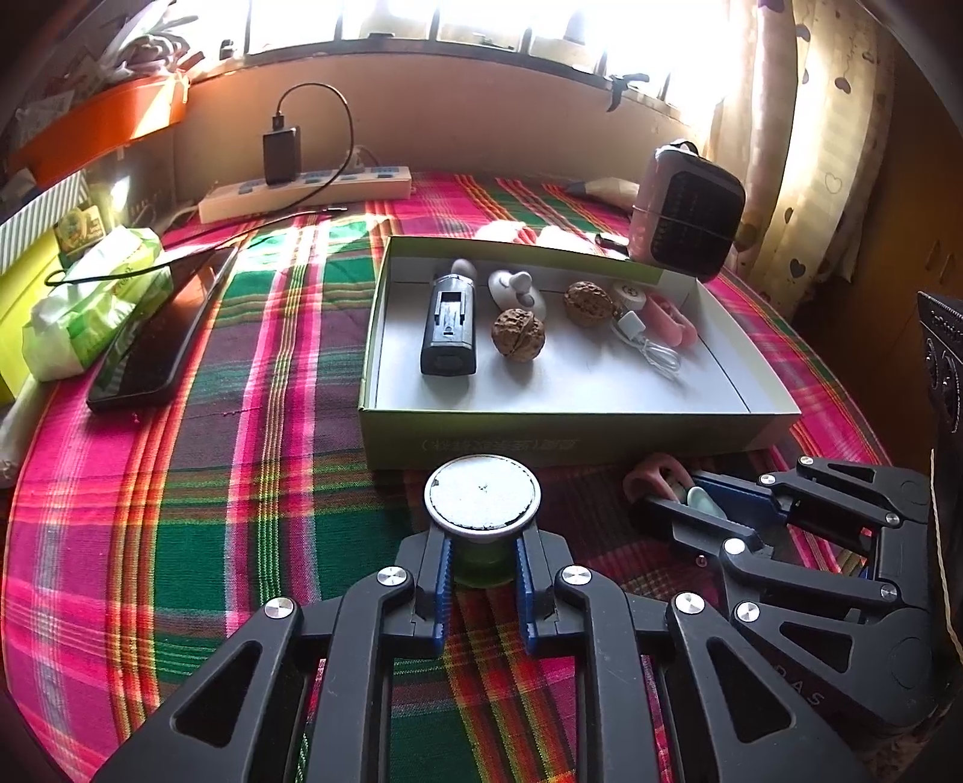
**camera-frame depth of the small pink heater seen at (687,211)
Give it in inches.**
Approx. 10.6 in.

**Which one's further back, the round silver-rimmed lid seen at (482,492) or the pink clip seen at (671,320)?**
The pink clip.

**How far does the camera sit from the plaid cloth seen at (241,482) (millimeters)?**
Approx. 128 mm.

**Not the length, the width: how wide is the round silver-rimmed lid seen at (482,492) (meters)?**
Approx. 0.033 m.

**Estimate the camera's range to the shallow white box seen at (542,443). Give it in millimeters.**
Approx. 140 mm.

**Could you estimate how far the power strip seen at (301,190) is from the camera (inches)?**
Approx. 12.4 in.

